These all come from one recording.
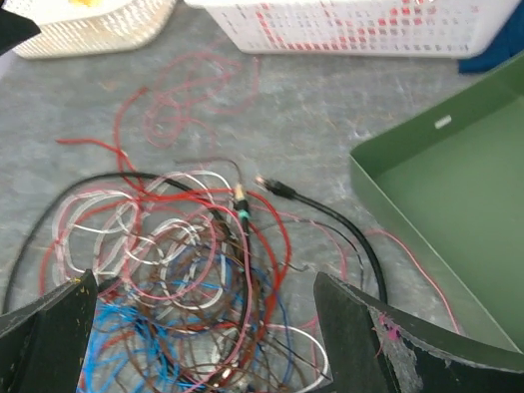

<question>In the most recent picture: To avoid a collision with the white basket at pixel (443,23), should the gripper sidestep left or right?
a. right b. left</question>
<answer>b</answer>
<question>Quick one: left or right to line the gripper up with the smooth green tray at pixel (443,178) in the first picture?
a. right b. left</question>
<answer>a</answer>
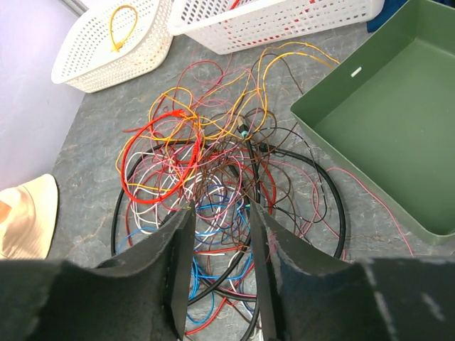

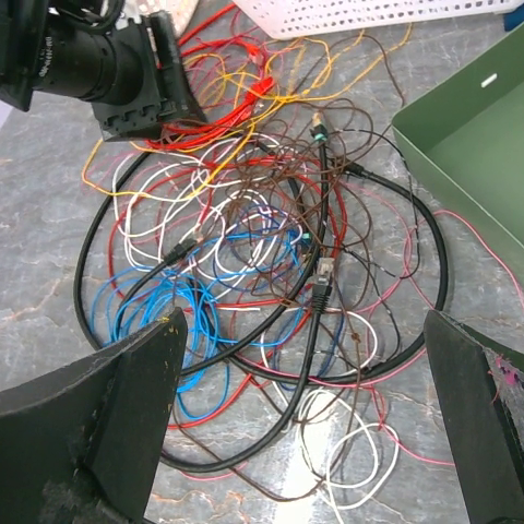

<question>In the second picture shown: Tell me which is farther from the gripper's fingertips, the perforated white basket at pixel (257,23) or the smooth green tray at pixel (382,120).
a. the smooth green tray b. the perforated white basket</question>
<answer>b</answer>
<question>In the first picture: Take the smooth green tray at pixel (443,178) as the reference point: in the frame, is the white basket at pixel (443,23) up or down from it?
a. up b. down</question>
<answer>a</answer>
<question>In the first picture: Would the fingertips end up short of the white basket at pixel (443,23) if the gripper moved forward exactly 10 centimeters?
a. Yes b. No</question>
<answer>a</answer>
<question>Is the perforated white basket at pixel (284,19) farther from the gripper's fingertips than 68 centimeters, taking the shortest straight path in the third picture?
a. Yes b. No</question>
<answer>b</answer>
